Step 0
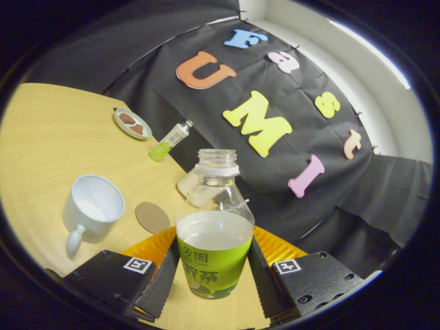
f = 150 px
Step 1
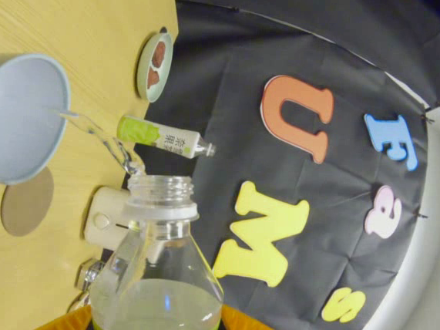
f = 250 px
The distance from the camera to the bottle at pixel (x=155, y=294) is 83 mm.
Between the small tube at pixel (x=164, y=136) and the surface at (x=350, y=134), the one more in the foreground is the small tube at pixel (x=164, y=136).
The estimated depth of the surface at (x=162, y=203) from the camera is 100 mm.
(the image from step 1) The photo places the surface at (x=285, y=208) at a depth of 827 mm.
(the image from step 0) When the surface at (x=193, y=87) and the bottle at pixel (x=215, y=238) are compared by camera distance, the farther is the surface at (x=193, y=87).
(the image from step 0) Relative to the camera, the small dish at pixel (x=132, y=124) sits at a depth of 589 mm.
